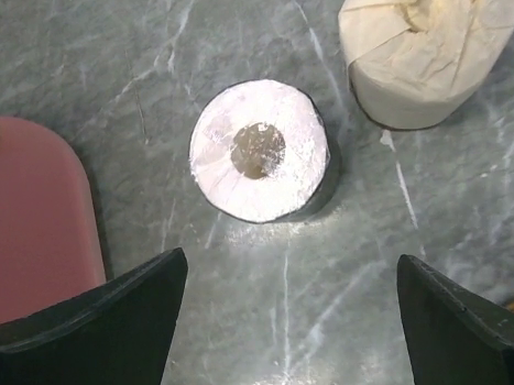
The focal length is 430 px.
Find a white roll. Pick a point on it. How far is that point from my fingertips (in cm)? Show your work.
Where the fingertips would meet: pixel (289, 263), depth ≈ 14.9 cm
White roll: pixel (260, 158), depth ≈ 29.6 cm
Ahead = object depth - fingertip depth = 29.6 - 14.9 = 14.7 cm
Right of the fingertips ≈ -2.6 cm
Down from the fingertips ≈ -5.4 cm
Total distance = √(ahead² + right² + down²) = √(14.7² + (-2.6)² + (-5.4)²) = 15.9 cm
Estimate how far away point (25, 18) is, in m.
0.45
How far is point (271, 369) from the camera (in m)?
0.40
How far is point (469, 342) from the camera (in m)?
0.08
